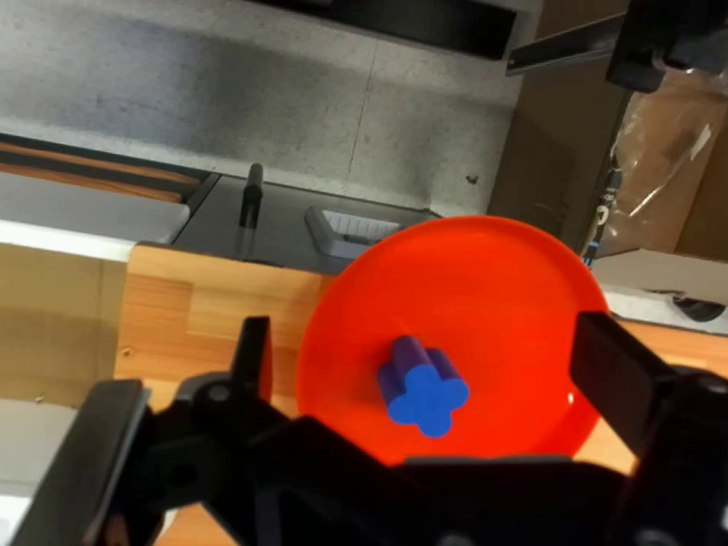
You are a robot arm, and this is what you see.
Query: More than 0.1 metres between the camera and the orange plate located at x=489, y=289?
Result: Yes
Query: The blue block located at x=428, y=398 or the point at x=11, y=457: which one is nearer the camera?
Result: The blue block located at x=428, y=398
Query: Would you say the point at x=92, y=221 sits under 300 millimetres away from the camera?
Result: No
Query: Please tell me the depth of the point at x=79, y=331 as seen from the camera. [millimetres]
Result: Approximately 394 millimetres
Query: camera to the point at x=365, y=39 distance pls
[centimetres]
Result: Approximately 87.6 centimetres
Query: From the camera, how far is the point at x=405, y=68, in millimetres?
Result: Approximately 897 millimetres
